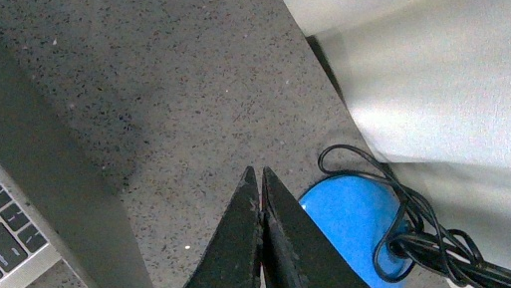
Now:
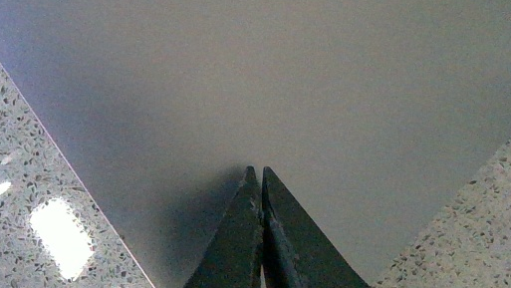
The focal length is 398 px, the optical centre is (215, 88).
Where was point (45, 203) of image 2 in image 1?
out of view
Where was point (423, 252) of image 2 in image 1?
out of view
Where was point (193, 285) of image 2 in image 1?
on the gripper
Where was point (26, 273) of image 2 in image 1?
out of view
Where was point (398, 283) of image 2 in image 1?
out of view
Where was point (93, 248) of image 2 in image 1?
out of view
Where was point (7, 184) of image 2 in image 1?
out of view
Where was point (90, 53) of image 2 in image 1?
out of view
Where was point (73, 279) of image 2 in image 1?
out of view
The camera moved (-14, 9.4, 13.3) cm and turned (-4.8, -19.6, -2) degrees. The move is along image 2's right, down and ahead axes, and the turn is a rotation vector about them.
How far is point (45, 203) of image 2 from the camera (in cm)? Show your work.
Match in image 1: out of view, so can't triangulate
Depth ≈ 17.7 cm
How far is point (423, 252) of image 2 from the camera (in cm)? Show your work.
Match in image 1: out of view, so can't triangulate
Depth ≈ 18.1 cm
